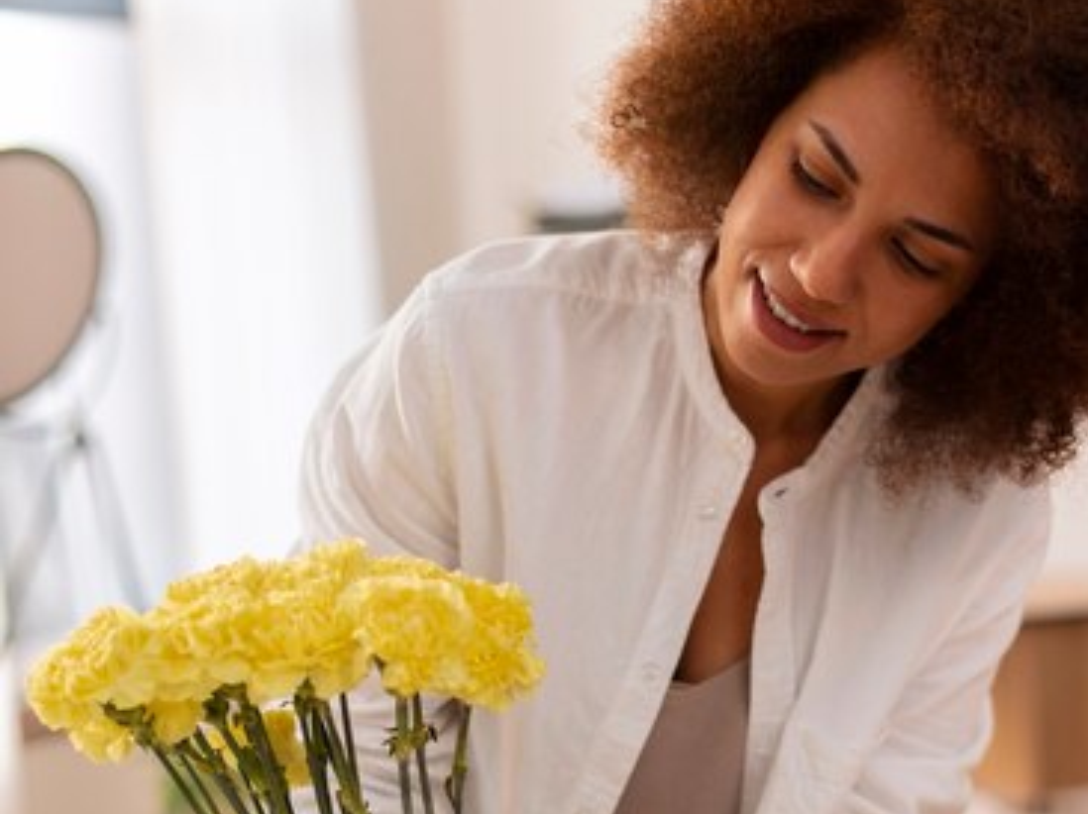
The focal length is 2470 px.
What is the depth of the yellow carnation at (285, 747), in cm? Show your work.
Edge pixels: (275, 707), (302, 788)
Actual span ≈ 3.9 cm
Span in pixels = √((302 − 275)² + (788 − 707)²) = 85 px
Distance from the camera = focal length × actual span ÷ span in pixels = 2470 × 3.9 ÷ 85 = 113.3 cm
